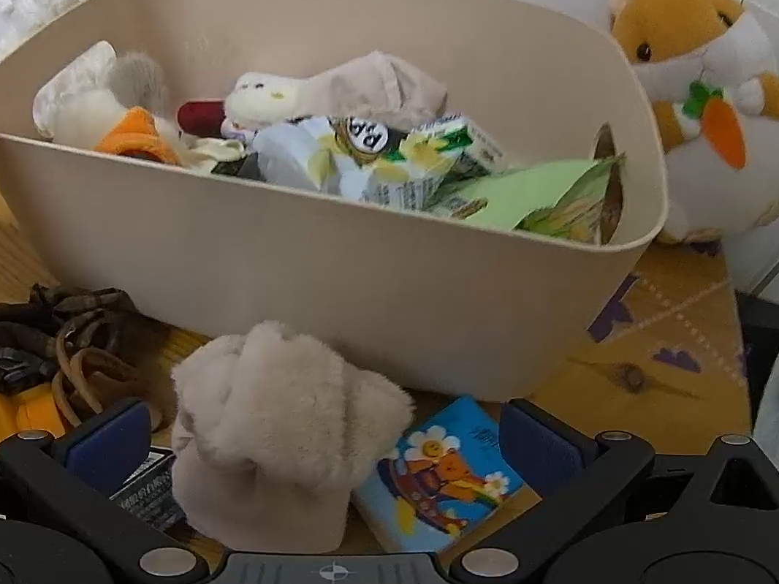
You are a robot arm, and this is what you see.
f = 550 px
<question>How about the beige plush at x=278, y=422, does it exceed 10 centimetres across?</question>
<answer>nope</answer>
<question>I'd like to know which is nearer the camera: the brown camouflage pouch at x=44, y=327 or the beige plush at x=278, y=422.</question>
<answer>the beige plush</answer>
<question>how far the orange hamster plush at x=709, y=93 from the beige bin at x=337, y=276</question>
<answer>23.6 centimetres</answer>
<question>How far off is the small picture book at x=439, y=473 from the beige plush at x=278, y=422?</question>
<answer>8.8 centimetres</answer>
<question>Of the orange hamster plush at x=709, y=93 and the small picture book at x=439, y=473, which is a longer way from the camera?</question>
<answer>the orange hamster plush</answer>
